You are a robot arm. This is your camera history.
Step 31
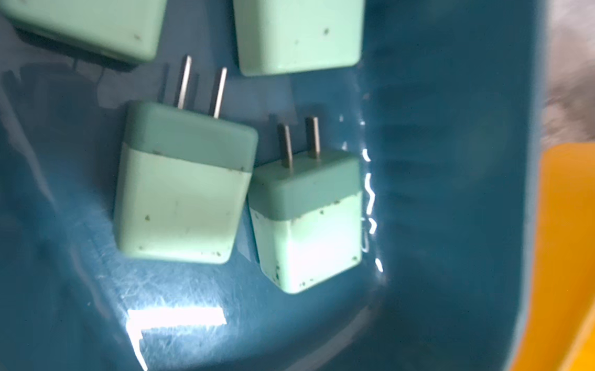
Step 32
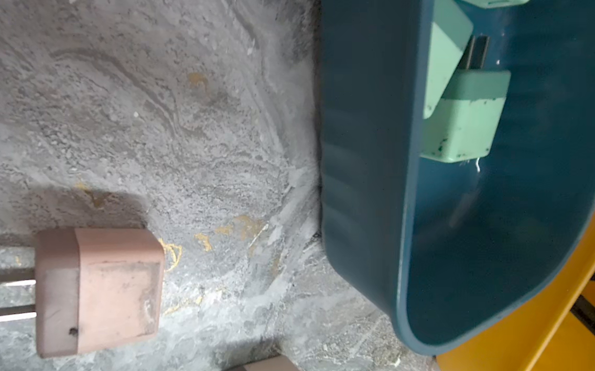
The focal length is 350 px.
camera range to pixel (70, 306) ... 108 millimetres
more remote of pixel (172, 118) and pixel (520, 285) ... pixel (520, 285)
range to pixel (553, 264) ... 234 millimetres
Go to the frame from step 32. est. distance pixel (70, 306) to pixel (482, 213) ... 257 millimetres
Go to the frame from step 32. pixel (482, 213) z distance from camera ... 269 millimetres
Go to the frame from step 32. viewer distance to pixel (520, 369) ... 261 millimetres
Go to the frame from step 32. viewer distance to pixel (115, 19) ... 121 millimetres
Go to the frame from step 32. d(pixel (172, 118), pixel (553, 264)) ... 227 millimetres
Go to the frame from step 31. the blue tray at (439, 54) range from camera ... 142 millimetres
